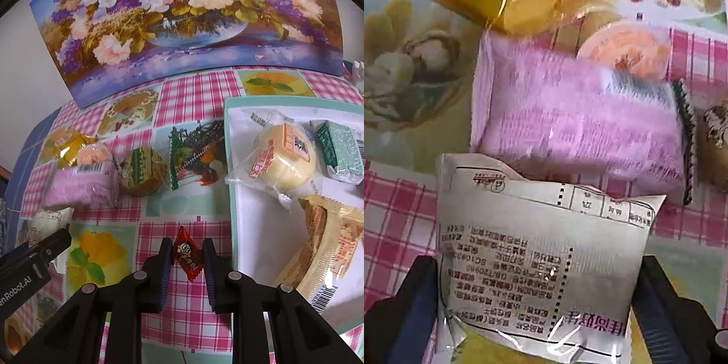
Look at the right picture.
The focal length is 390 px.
Q1. 0.04 m wide hole, the white snack packet at pixel column 540, row 255 pass or not
A1. nope

Q2. how far between the white snack packet at pixel column 540, row 255 and the pink packet at pixel column 572, row 120
I need it in m. Reply in plain English.
A2. Best guess: 0.056 m.

Q3. Tell me how far into the scene the pink packet at pixel column 572, row 120 sits, measured from the camera. I need it in m. Reply in plain English.
A3. Around 0.144 m.

